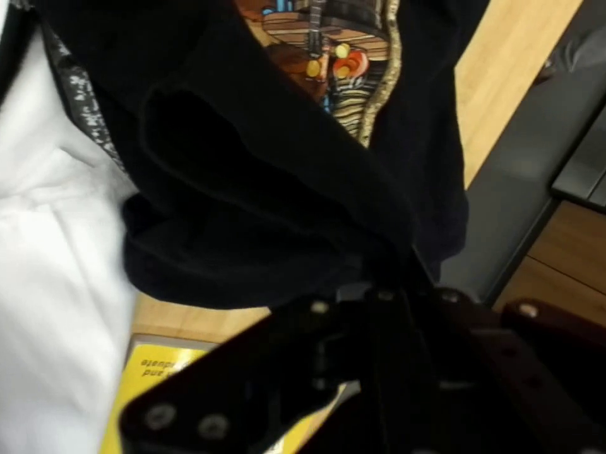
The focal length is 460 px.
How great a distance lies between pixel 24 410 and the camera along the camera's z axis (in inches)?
11.33

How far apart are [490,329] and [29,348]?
285 mm

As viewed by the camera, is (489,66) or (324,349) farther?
(489,66)

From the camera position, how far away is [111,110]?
0.255 meters

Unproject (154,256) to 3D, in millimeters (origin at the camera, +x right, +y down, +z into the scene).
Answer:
(-92, 18, 289)

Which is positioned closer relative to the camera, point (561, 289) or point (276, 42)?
point (276, 42)

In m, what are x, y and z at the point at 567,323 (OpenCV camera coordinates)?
(0.065, 0.024, 0.113)

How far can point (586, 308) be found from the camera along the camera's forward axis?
92.98 inches

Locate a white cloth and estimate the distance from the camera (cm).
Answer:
(12, 316), 28.1 cm

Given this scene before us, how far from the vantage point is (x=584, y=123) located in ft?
8.349

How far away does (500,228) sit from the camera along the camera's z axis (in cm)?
247.1

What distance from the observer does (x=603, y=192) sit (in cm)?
248.6

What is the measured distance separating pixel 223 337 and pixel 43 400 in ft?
0.460

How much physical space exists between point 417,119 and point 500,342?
0.327 m

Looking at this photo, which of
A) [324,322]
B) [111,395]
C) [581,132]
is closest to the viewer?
[324,322]

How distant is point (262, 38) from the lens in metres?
0.310

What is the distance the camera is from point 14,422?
0.283m

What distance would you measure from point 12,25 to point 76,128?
60 millimetres
